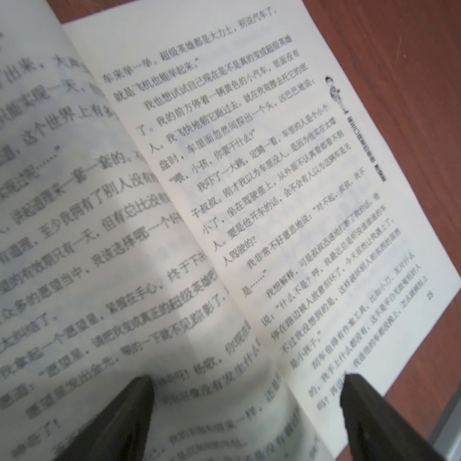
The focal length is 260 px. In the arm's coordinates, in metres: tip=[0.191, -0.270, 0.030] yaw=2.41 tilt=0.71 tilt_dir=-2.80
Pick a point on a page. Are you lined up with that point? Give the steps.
Page: at (57, 289)
Where the gripper would land if lowered vertically: (246, 375)
Error right in the picture ≈ -0.067 m
Error up in the picture ≈ 0.031 m
Picture right, in the arm's axes = (cos(yaw), sin(yaw)) = (cos(2.41), sin(2.41)) = (-0.744, 0.668)
Picture up, in the arm's axes = (-sin(yaw), cos(yaw)) = (-0.668, -0.744)
Move = error right × picture right + error up × picture up = -0.067 × (-0.744, 0.668) + 0.031 × (-0.668, -0.744) = (0.029, -0.068) m
New position = tip + move = (0.191, -0.270) + (0.029, -0.068) = (0.220, -0.338) m
Distance to move = √(0.029² + (-0.068)²) = 0.074 m
Lined up (within 0.02 m)? 0.074 ≥ 0.02, so no
